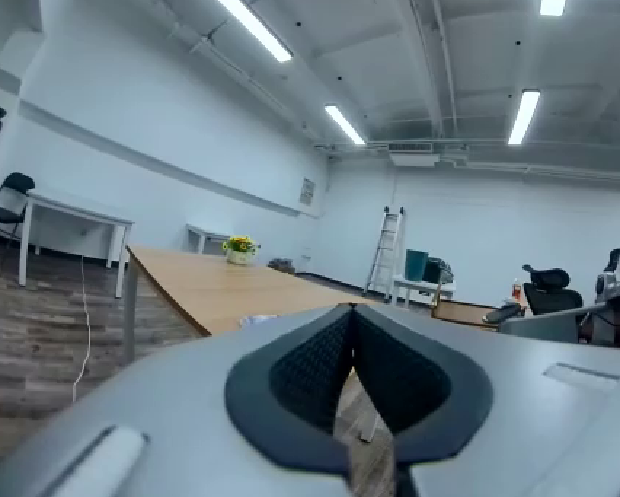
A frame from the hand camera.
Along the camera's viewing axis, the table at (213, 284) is 33.4 in out.
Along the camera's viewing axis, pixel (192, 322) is 21.5 in out.
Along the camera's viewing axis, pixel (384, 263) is 169.1 in out.
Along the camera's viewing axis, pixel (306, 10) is 63.1 in out.
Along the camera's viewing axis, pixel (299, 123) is 143.7 in out.
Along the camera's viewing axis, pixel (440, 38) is 59.3 in out.
